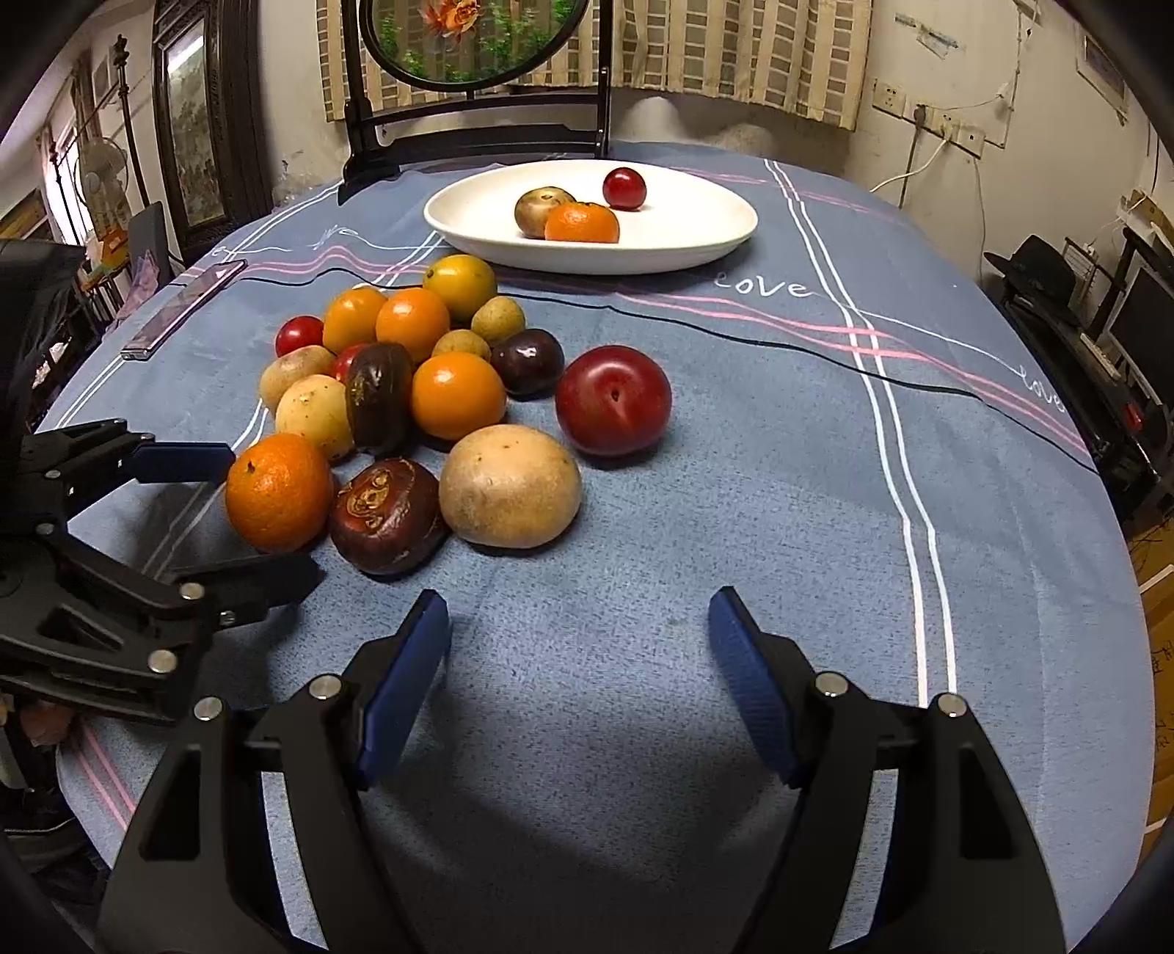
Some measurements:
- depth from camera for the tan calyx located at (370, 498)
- 0.135 m.
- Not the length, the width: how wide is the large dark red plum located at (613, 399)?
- 0.040 m.
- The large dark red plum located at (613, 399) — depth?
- 0.148 m.
